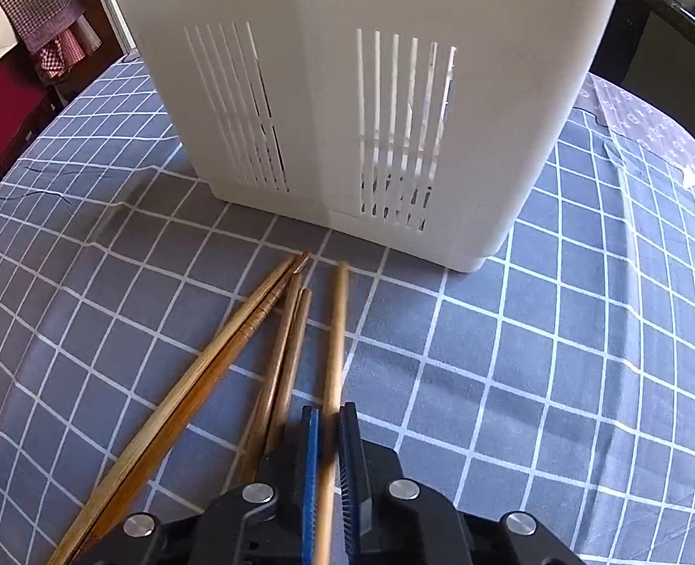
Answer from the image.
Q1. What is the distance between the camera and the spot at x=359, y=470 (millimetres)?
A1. Approximately 83 mm

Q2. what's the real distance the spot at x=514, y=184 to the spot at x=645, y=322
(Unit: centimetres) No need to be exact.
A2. Approximately 11 cm

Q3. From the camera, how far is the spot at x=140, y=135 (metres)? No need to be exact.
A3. Approximately 0.21 m

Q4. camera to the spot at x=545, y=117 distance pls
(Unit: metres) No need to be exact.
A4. Approximately 0.08 m

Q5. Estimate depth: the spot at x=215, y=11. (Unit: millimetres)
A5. Approximately 79 mm

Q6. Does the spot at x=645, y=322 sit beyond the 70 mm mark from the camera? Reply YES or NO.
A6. YES

